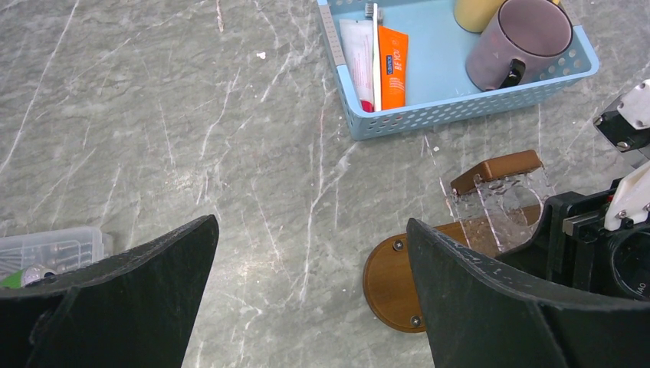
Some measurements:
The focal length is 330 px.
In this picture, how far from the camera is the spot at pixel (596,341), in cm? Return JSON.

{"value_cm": 5.0}

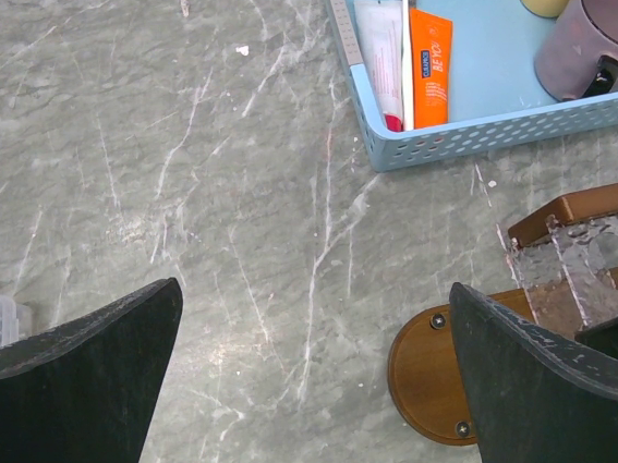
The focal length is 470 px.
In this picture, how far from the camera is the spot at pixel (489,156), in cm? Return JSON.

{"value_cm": 41.9}

